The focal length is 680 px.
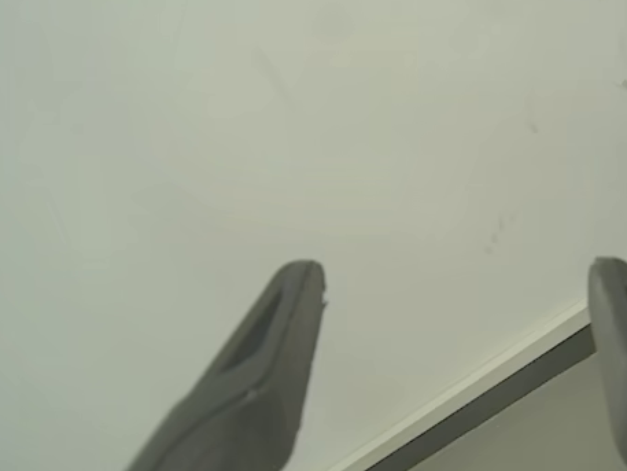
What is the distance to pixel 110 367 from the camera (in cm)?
82.2

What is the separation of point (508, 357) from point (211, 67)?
43.1 cm

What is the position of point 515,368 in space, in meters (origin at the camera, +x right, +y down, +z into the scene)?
(0.228, 0.153, 0.731)

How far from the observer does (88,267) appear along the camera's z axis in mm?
752

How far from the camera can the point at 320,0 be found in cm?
57.4

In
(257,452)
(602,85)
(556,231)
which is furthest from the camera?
(556,231)

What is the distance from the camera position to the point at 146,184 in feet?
2.264

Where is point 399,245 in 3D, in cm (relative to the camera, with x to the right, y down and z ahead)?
(8.8, 1.0, 68.5)

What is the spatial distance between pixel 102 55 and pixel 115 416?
44.2cm

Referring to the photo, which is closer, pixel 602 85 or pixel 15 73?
pixel 602 85

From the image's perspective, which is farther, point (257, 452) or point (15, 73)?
point (15, 73)

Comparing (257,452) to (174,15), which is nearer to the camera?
(257,452)

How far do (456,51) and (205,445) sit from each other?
1.797 ft

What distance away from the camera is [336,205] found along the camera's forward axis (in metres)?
0.673

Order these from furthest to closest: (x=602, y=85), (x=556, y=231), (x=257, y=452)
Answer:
(x=556, y=231), (x=602, y=85), (x=257, y=452)

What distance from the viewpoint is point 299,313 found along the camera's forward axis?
10.1 cm

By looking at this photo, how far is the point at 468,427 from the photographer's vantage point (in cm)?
80.7

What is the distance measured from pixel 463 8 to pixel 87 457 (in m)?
0.715

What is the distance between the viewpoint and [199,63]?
621 mm

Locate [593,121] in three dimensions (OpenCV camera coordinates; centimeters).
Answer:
(25.8, -10.8, 58.6)

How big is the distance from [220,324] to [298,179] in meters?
0.204

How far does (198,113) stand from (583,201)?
0.373 meters

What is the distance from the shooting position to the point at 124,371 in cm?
82.4
